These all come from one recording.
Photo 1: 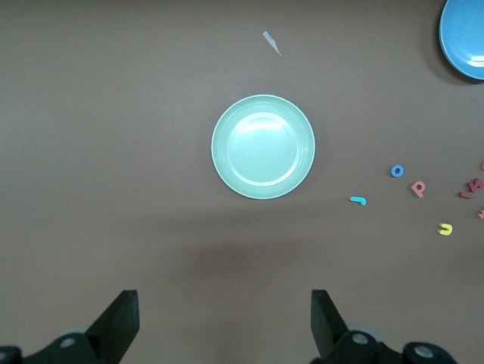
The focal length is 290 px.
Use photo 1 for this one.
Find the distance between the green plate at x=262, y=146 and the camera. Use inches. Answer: 23 inches
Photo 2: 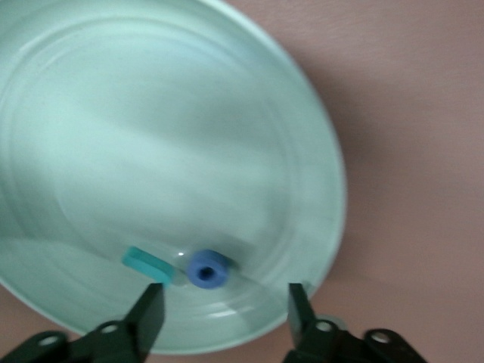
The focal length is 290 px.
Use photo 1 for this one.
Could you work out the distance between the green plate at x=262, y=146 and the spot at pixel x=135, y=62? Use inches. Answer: 11 inches
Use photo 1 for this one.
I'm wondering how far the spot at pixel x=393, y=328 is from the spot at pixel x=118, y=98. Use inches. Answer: 29 inches
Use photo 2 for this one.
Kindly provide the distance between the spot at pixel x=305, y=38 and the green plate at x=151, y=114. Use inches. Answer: 3 inches
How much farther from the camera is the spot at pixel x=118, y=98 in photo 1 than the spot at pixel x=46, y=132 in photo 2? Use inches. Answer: 16 inches
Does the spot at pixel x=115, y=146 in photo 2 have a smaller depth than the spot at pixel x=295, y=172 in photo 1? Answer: yes
